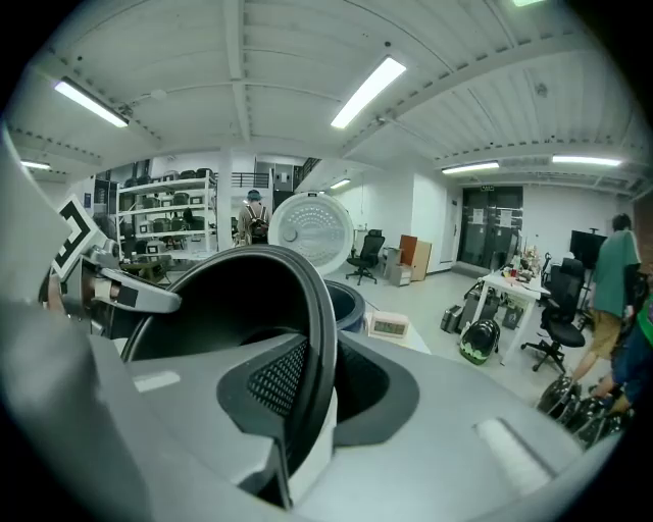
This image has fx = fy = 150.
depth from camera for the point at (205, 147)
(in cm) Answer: roughly 217.3 cm
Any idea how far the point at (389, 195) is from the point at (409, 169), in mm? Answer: roughly 813 mm
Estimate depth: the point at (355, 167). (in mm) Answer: roughly 4208 mm
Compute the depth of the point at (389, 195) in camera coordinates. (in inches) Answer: roughly 141.5 in
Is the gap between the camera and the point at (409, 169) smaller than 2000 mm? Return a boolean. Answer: false
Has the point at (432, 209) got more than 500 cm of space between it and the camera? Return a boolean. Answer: false
